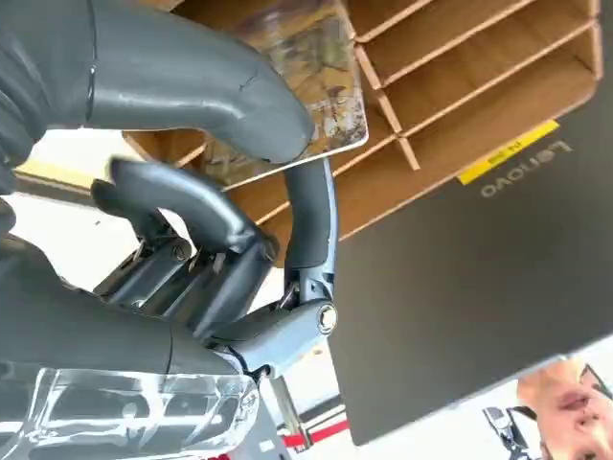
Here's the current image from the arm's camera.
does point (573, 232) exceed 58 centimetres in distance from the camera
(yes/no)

no

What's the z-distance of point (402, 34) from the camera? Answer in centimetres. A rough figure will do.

20 centimetres

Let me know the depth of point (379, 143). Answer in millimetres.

200 millimetres

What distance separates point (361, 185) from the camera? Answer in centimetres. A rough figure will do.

23 centimetres

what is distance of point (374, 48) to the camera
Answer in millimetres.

196 millimetres

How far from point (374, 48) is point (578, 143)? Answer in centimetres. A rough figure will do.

17 centimetres

